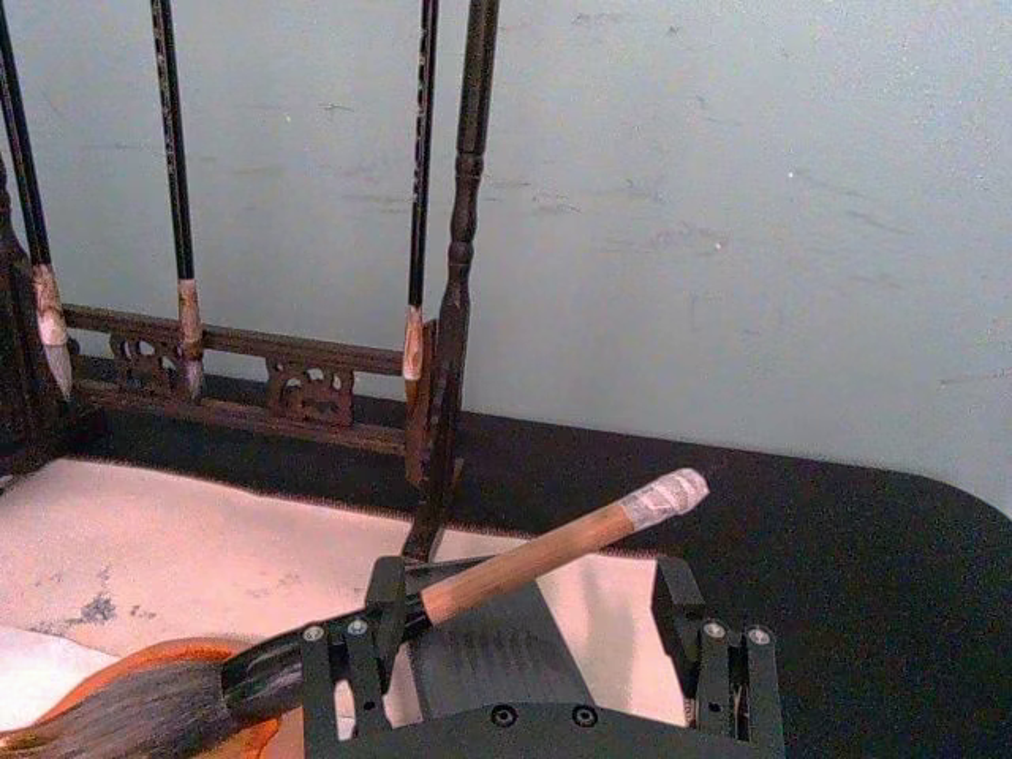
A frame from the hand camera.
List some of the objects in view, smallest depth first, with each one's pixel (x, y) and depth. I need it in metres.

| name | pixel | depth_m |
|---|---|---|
| large wooden-handled calligraphy brush | [413, 353] | 0.306 |
| white felt mat | [116, 560] | 0.316 |
| large wooden-handled calligraphy brush | [190, 343] | 0.322 |
| large wooden-handled calligraphy brush | [49, 312] | 0.328 |
| dark wooden brush stand | [309, 394] | 0.338 |

